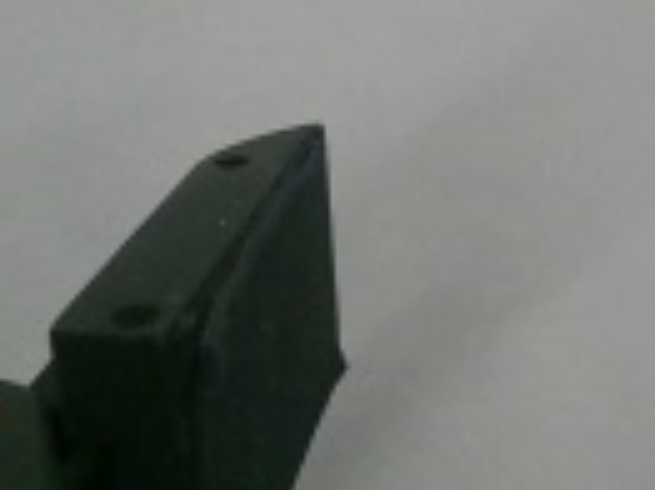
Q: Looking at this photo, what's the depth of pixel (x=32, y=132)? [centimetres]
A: 15.4
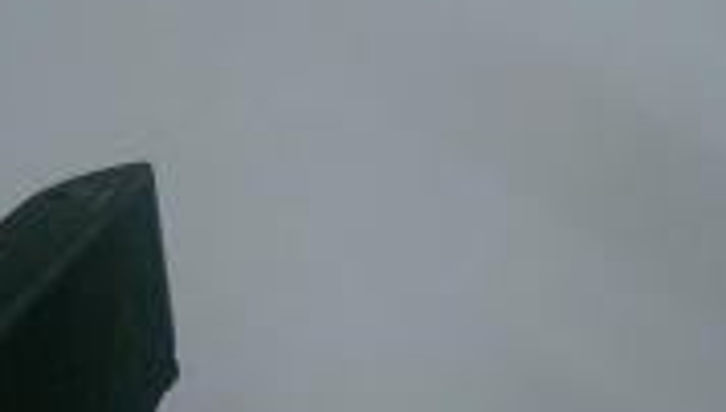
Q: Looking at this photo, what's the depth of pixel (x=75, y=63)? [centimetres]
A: 30.1
